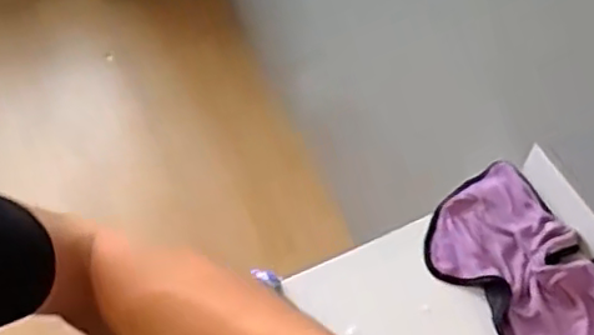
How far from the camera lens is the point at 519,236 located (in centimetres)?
76.1

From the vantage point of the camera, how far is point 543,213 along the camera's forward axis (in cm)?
76.4

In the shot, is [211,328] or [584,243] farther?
[584,243]

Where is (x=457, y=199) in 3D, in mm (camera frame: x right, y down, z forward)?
(172, 34, 782)

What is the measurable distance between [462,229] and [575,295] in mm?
126

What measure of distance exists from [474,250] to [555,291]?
0.285 feet

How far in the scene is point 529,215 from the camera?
0.770 meters

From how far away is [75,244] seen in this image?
1.281 feet

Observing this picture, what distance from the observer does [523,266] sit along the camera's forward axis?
2.440 ft

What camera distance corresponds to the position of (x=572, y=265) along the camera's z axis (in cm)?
72.0

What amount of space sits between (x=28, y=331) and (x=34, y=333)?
12mm

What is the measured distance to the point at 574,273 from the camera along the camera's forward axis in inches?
28.17

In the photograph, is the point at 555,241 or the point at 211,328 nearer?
the point at 211,328

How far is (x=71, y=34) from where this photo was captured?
2.279 metres

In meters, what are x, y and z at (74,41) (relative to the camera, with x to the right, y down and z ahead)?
(-0.718, -0.404, 2.287)

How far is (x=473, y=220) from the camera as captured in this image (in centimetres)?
77.7

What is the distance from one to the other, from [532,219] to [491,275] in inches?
3.41

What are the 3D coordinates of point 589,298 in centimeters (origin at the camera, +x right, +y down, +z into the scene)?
(28.1, 12.5, 70.3)

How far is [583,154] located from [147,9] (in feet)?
5.985

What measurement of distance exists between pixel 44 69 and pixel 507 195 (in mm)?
1942
